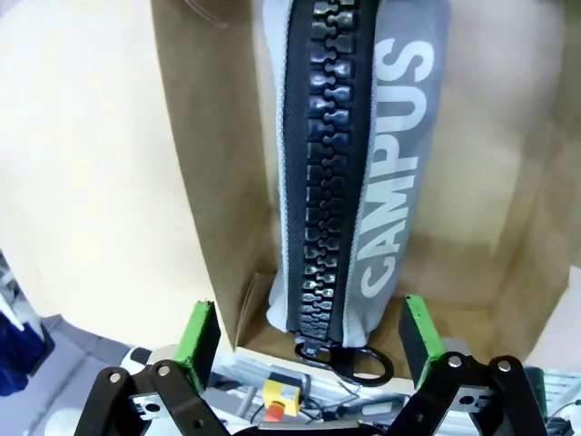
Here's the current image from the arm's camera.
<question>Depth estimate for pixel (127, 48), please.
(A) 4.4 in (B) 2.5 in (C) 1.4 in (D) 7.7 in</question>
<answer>A</answer>
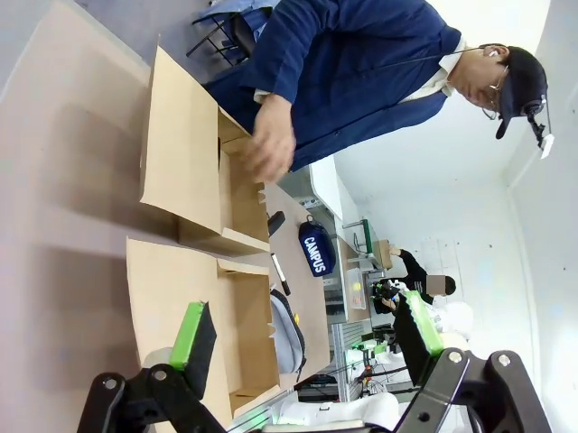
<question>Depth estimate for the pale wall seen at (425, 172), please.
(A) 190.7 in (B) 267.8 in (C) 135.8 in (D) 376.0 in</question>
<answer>C</answer>
